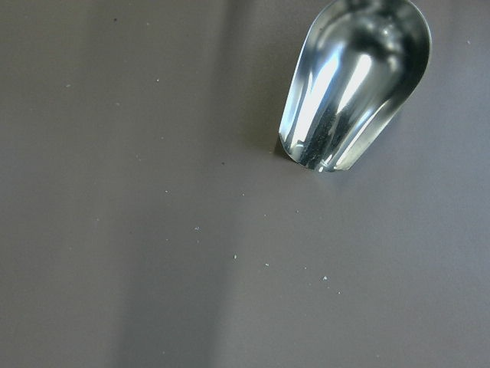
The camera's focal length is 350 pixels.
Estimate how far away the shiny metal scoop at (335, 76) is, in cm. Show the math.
Real size ≈ 9.0 cm
Edge pixels: (296, 63), (406, 100)
Size in the image = sqrt((406 - 296)^2 + (100 - 63)^2) = 116 px
Depth = focal length * real size / size in the image = 350 * 9.0 / 116 = 27.2 cm
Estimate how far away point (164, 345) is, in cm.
30.7
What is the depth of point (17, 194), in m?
0.318
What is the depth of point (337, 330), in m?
0.303
